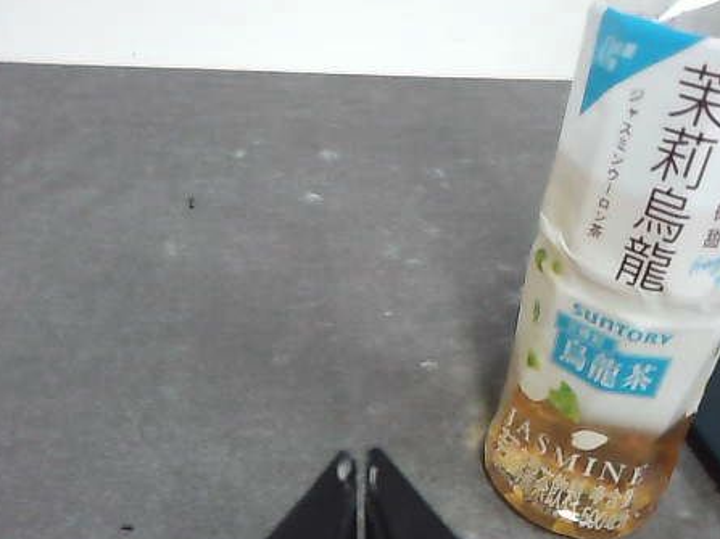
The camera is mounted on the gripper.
Counting only the direction the gripper points, the bottle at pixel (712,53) is ahead of the jaw tips by 7.1 cm.
Measured left/right from the fingertips, the bottle sits 7.9 cm right.
Measured in the wrist cam image, the bottle's vertical distance from the end effector's aim line is 6.4 cm up.
